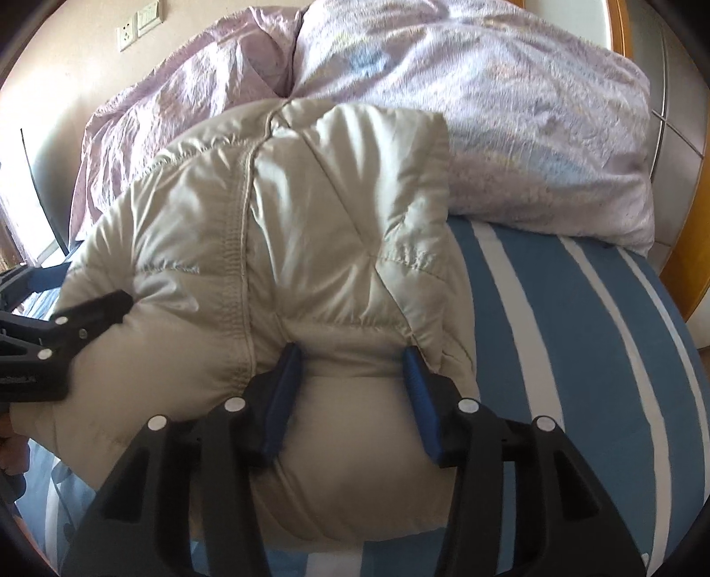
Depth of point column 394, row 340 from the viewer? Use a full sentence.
Point column 394, row 340 appears at a camera distance of 0.117m.
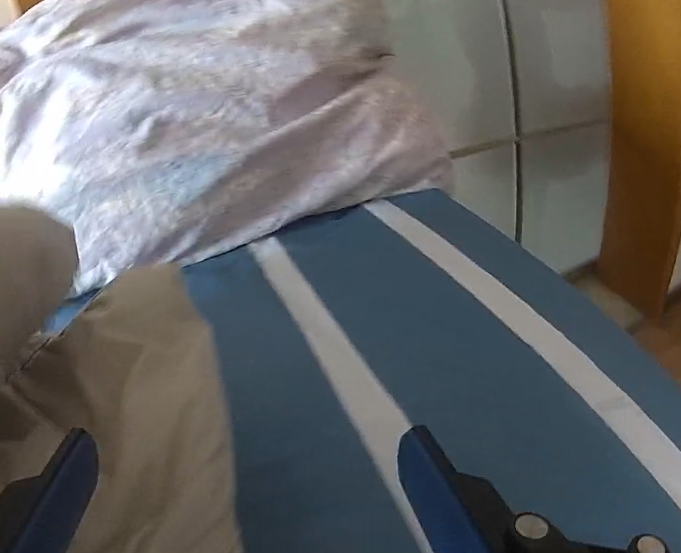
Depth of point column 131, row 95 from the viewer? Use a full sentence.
Point column 131, row 95 appears at a camera distance of 0.381m.
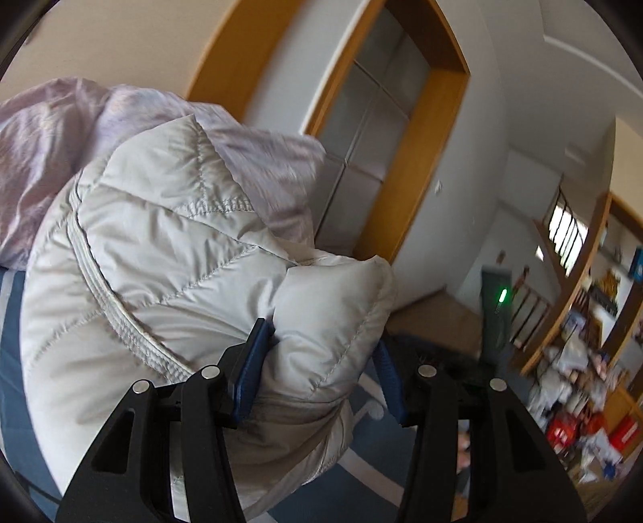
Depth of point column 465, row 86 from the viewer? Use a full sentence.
Point column 465, row 86 appears at a camera distance of 1.128m.
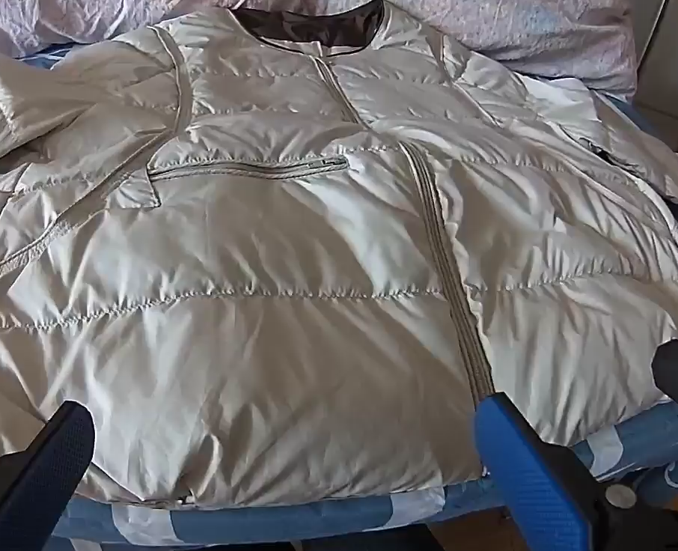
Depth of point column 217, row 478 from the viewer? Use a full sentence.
Point column 217, row 478 appears at a camera distance of 0.156m.
